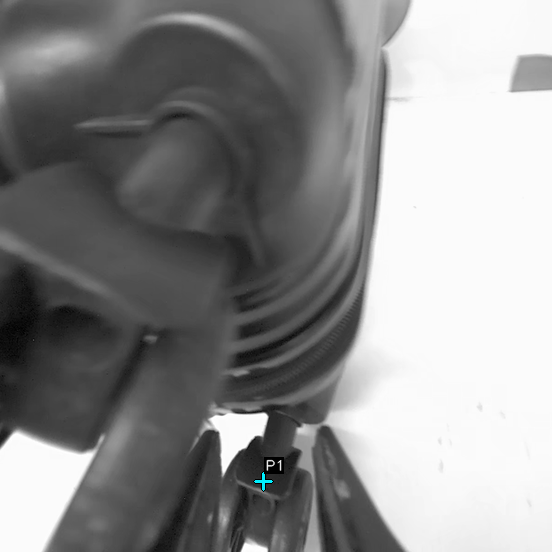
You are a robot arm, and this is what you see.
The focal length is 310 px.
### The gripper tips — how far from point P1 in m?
0.072

